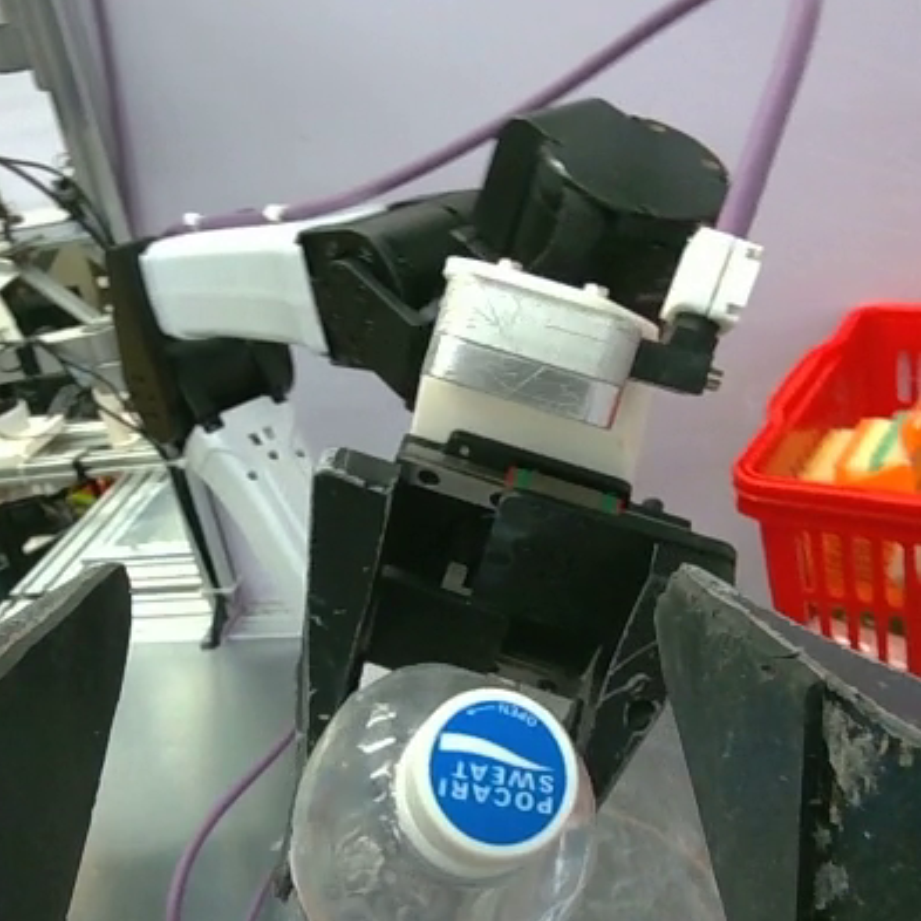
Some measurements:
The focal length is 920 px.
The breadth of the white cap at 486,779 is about 3.4 cm.
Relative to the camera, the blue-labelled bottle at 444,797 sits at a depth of 15.5 cm.
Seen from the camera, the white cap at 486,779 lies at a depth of 15.7 cm.
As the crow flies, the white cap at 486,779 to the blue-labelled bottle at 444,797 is 0.8 cm.
